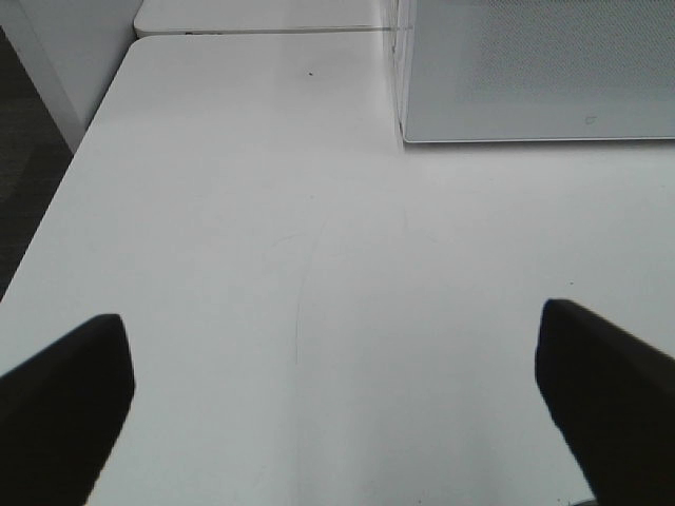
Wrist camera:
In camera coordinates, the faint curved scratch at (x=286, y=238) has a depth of 0.469 m.
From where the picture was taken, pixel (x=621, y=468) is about 0.093 m away.
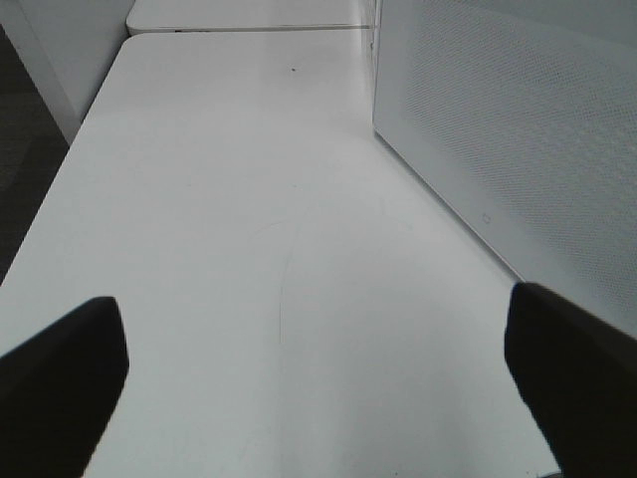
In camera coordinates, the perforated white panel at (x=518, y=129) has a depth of 0.345 m.
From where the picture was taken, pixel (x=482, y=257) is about 0.434 m away.
